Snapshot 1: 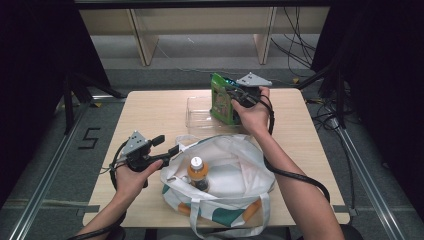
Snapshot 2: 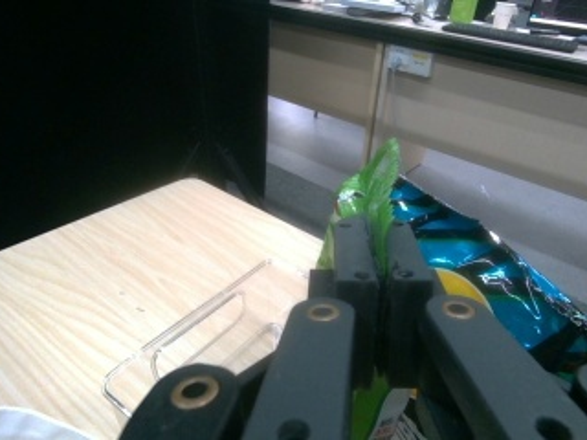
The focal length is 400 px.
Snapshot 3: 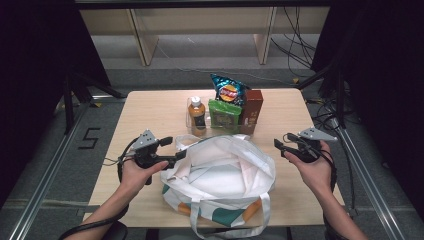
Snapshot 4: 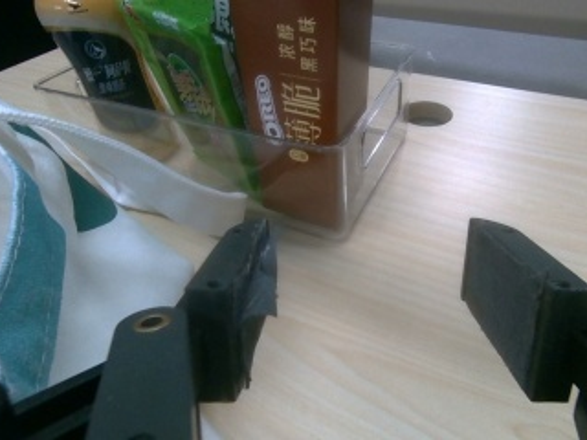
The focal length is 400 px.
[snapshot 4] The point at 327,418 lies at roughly 190 mm from the camera.
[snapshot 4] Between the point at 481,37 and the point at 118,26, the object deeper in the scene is the point at 481,37.
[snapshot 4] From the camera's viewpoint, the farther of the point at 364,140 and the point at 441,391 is the point at 364,140.
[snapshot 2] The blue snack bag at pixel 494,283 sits 157 mm from the camera.
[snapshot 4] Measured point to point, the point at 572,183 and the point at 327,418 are 252 mm apart.
